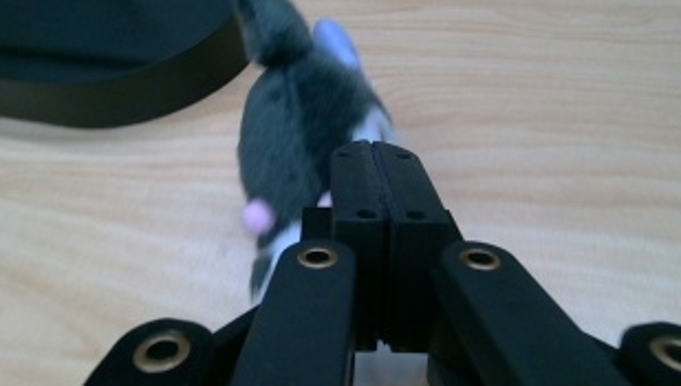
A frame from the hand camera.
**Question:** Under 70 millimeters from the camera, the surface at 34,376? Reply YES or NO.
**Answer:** NO

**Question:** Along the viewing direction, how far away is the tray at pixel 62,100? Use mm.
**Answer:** Around 224 millimeters

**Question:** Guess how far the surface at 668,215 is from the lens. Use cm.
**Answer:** Around 17.3 centimeters

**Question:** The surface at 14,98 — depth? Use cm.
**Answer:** Around 23.3 centimeters

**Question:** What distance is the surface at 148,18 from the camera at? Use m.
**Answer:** Around 0.300 meters

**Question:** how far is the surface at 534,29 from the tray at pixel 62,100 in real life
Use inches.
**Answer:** Around 9.5 inches

